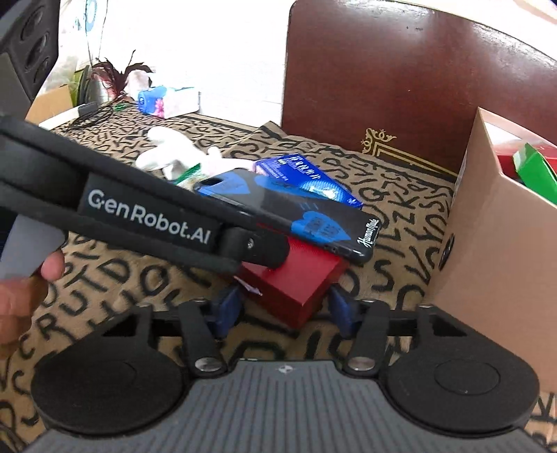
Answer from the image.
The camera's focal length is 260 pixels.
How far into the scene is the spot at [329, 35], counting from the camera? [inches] 12.4 in.
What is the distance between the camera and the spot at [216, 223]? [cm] 7.9 cm.
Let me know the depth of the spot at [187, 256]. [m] 0.072 m.
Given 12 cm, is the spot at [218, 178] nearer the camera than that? No.
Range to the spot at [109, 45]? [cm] 64.6 cm.
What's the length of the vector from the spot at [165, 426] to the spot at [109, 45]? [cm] 115.7 cm.
